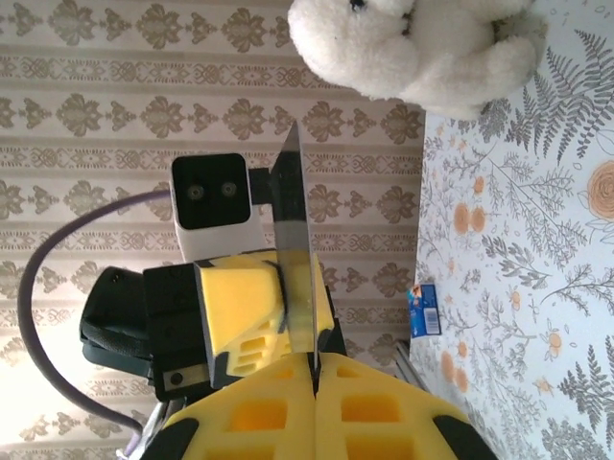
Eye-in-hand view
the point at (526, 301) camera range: 34.2 centimeters
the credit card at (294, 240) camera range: 10.1 centimeters
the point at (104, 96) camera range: 61.1 centimeters
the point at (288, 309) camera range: 12.5 centimeters
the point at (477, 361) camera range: 42.9 centimeters
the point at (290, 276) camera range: 11.3 centimeters
